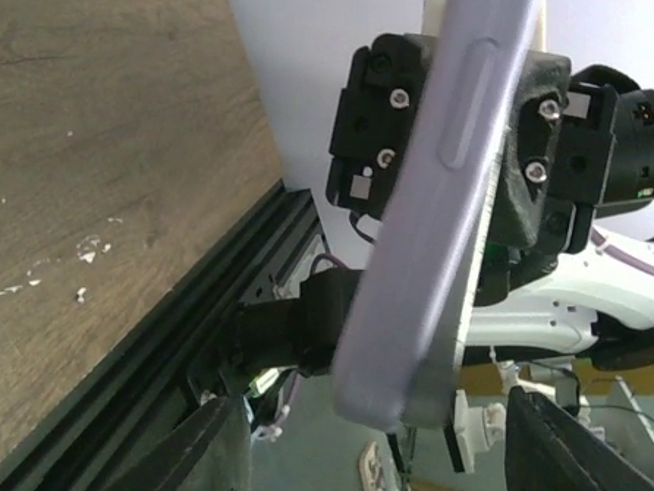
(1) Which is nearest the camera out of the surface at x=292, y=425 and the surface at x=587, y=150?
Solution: The surface at x=587, y=150.
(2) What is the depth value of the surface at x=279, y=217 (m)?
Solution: About 0.718 m.
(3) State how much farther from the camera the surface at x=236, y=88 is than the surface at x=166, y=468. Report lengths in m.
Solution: About 0.597 m.
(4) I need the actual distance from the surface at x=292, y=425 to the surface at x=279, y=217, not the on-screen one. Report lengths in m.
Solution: About 0.244 m.
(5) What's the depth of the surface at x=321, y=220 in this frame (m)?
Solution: About 0.847 m.
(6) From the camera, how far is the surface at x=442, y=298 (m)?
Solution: About 0.086 m.
